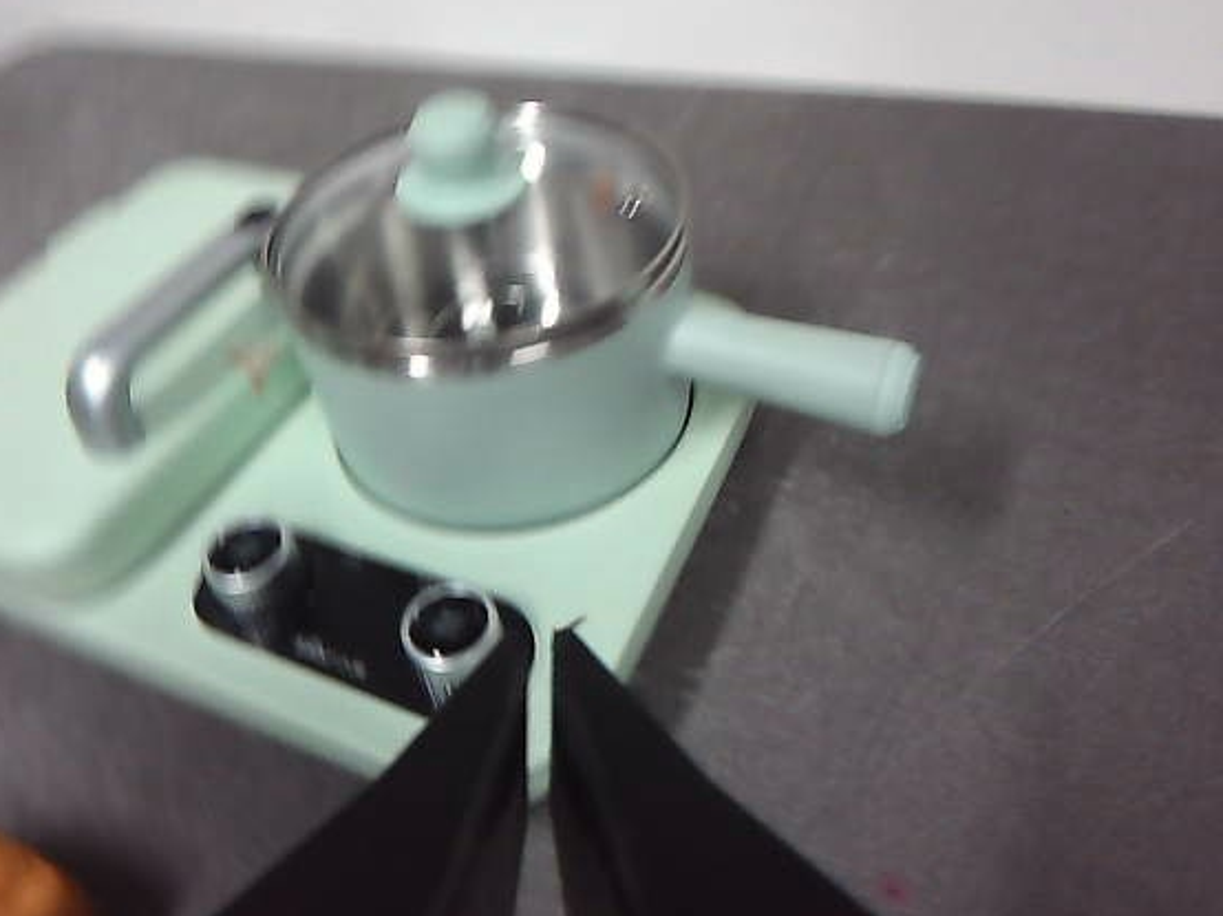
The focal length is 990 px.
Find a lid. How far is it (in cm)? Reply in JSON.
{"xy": [480, 241], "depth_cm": 34.4}
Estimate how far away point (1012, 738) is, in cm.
35.2
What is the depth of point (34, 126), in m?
0.834
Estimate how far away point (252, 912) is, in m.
0.069
